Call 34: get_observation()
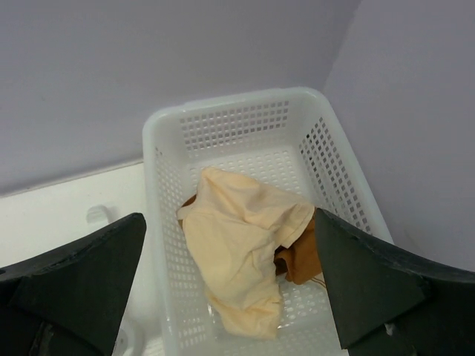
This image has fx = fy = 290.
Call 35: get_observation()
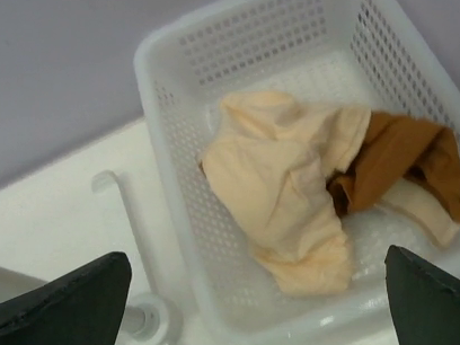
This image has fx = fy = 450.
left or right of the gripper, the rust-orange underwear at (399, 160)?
right

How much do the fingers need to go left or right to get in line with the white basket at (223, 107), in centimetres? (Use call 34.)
1.5 cm left

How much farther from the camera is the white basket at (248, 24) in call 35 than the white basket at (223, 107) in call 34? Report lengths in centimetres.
7.2 cm

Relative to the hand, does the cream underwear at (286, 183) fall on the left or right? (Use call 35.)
right

